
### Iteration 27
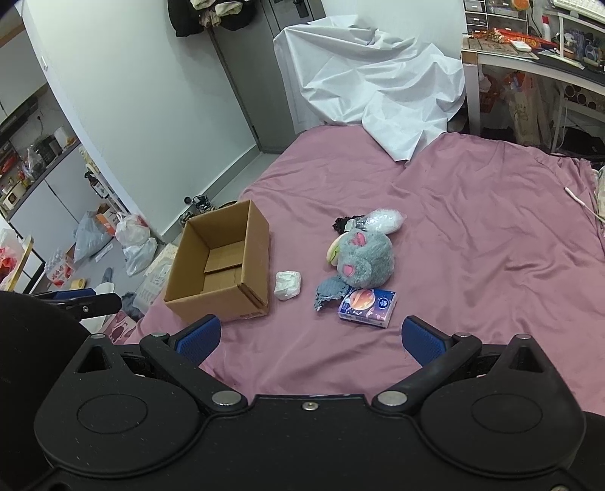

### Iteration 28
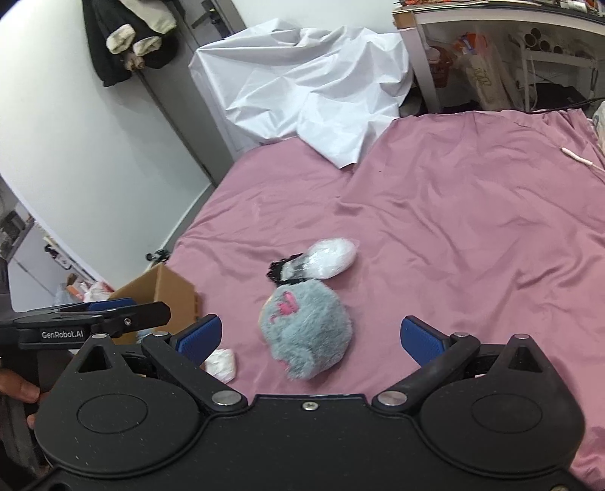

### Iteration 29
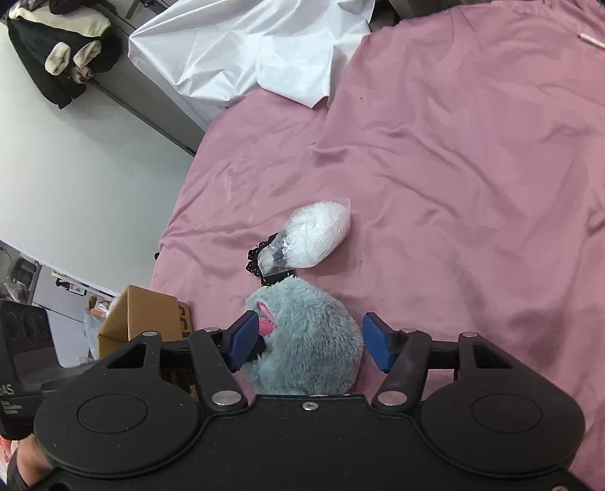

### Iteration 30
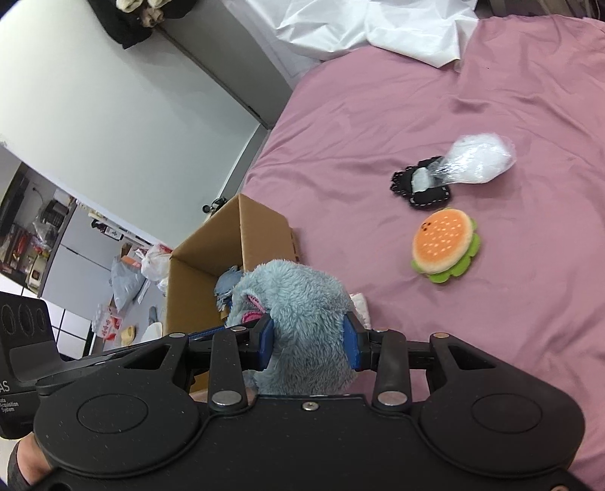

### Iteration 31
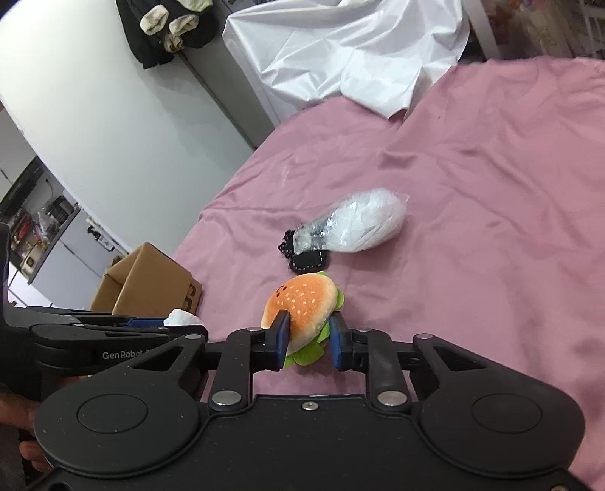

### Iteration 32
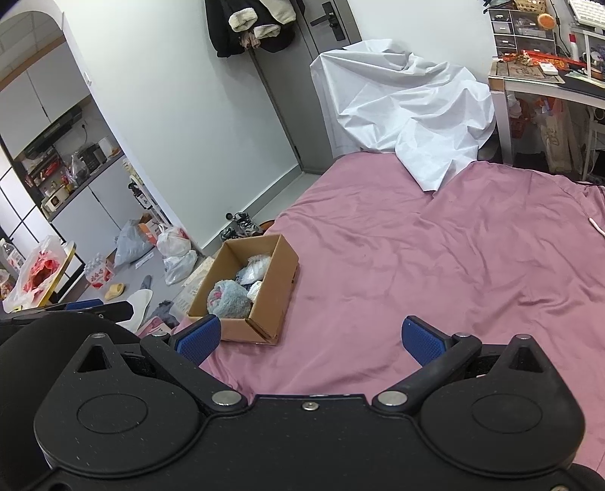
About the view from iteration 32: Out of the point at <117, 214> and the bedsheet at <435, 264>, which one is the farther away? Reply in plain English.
The point at <117, 214> is more distant.

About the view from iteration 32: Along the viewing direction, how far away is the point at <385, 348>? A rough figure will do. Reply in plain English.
Roughly 0.39 meters from the viewpoint.

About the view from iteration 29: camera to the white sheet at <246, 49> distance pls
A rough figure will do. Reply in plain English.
Estimated at 0.55 meters.

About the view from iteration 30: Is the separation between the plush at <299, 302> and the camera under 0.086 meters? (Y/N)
N.

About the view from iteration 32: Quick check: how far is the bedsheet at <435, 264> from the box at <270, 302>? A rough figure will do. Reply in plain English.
Looks like 0.30 meters.

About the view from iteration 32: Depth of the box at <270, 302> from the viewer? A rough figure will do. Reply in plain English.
Around 0.49 meters.

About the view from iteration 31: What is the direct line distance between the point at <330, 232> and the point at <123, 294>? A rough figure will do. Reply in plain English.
About 0.22 meters, straight-line.

